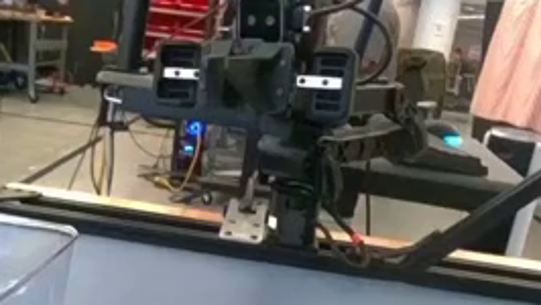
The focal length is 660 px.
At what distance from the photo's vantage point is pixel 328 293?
2.356ft

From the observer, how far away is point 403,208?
1210 mm

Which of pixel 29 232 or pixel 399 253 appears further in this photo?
pixel 399 253

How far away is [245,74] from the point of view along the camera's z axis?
1.955 ft

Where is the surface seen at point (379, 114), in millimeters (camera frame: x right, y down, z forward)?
(139, -47, 903)

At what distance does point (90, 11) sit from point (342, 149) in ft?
17.17

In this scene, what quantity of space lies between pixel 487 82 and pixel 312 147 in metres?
5.10

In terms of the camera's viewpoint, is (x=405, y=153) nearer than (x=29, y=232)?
No

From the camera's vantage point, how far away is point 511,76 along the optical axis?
5502mm

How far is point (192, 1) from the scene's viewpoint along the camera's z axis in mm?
4833

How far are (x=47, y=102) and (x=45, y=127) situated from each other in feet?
1.25

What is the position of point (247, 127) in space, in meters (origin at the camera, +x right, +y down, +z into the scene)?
(-0.023, -0.023, 0.620)

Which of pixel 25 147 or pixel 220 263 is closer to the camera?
pixel 220 263

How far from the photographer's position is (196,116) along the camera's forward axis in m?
0.64

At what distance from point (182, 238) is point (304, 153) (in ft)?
0.60

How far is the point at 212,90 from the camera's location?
594 millimetres

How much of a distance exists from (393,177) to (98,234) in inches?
23.74

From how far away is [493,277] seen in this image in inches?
31.97

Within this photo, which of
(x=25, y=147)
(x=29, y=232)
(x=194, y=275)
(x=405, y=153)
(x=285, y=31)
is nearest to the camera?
(x=29, y=232)

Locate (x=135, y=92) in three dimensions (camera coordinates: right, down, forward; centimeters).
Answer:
(-26.2, -11.5, 127.1)

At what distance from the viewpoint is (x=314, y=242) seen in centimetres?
80.2

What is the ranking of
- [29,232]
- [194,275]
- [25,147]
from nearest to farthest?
[29,232] < [194,275] < [25,147]

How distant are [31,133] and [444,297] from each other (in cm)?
500.0
